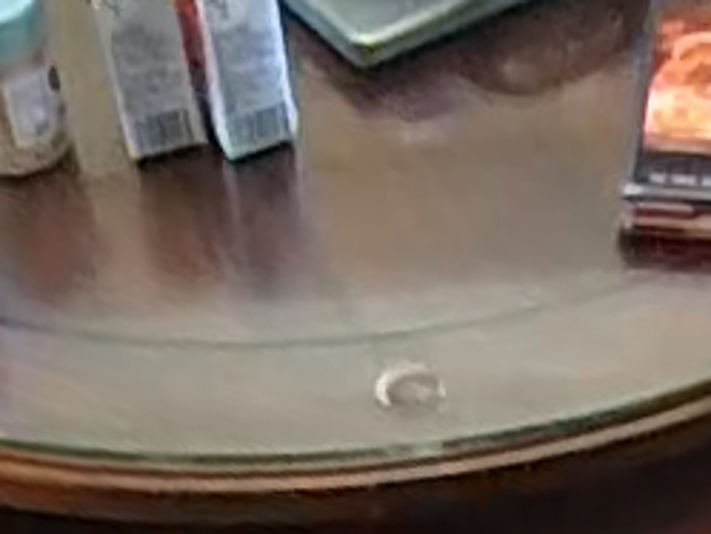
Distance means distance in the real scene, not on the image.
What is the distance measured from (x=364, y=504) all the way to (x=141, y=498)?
0.282 ft

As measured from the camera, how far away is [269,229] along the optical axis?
2.612 ft

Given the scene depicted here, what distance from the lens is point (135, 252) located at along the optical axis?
0.797 metres

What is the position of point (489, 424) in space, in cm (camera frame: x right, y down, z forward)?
(5.1, 6.0, 65.1)

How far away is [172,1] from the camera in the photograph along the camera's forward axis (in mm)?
727

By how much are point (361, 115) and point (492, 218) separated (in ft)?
0.310

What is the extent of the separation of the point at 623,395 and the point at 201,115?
23.2 centimetres

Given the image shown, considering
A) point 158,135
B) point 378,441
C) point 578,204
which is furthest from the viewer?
point 578,204

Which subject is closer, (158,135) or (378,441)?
(378,441)

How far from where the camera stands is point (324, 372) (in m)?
0.669

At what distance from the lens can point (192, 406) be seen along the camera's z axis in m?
0.659

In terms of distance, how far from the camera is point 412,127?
0.859 meters

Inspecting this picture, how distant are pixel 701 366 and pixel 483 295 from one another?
268 mm

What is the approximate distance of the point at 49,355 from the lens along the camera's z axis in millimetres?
694

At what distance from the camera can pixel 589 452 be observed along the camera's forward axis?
2.158 feet

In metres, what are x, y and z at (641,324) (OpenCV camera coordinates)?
(0.116, 0.023, 0.696)

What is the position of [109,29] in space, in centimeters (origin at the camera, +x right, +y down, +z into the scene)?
(-10.4, -10.0, 73.1)

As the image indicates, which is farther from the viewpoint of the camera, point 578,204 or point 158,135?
point 578,204

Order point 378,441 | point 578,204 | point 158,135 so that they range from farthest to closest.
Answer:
point 578,204, point 158,135, point 378,441

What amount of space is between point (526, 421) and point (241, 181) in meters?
0.203

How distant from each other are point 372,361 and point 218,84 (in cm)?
15.5

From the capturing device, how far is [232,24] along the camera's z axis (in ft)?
2.382
